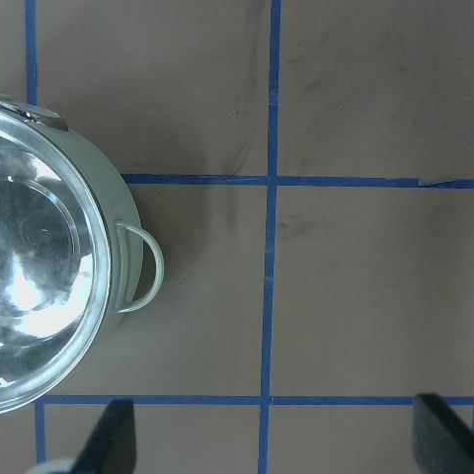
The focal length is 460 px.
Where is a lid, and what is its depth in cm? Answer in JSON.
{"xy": [17, 257], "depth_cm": 40.6}
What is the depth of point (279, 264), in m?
0.482
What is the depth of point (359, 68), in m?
0.460
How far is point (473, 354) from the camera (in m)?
0.498
